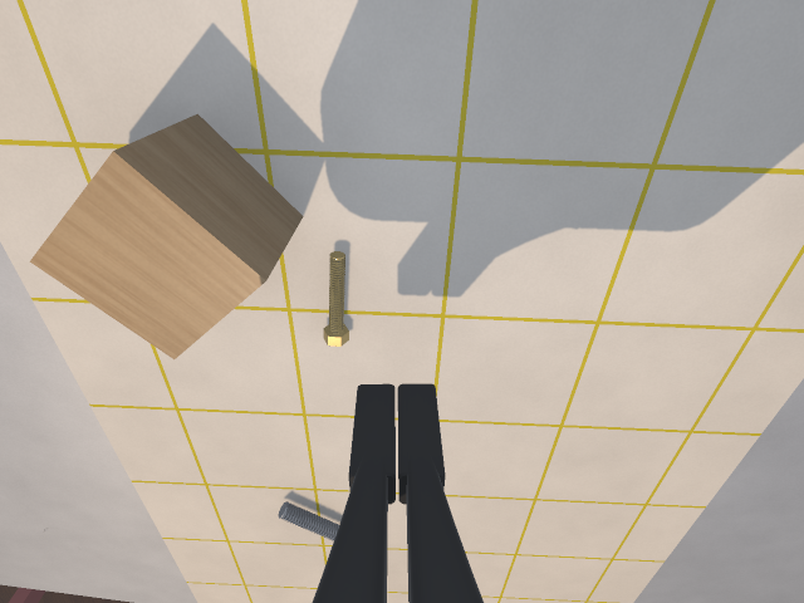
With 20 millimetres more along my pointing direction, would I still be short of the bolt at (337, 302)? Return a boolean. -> True
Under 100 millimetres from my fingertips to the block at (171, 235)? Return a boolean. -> True
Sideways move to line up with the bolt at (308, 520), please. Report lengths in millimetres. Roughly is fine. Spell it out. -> Forty-four millimetres to the left.
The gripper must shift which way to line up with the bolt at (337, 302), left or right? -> Left.
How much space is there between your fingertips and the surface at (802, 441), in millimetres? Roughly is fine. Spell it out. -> One hundred eighty millimetres.
